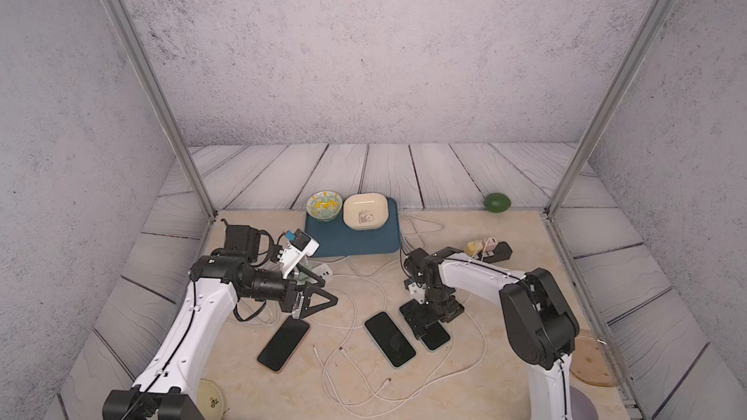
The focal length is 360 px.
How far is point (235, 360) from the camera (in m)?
0.901
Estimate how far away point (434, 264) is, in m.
0.731
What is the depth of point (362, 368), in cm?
89.0
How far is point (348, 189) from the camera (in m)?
1.210
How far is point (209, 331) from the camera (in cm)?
49.6
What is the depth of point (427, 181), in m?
1.191
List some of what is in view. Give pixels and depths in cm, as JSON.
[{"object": "pink case phone", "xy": [276, 352], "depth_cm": 90.8}, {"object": "white charging cable", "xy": [332, 375], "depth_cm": 87.3}, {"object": "small patterned bowl", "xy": [321, 206], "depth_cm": 121.1}, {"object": "cream square dish", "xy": [362, 210], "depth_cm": 119.4}, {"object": "green round fruit", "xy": [495, 202], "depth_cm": 120.3}]
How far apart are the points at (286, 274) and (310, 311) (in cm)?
8.3
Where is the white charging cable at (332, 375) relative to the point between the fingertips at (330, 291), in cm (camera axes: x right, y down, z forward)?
-0.7, 22.5, 14.4
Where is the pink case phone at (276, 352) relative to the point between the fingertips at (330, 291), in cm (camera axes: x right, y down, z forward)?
-15.0, 18.1, 17.9
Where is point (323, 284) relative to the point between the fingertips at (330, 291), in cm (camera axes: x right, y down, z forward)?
-1.9, -0.9, 4.2
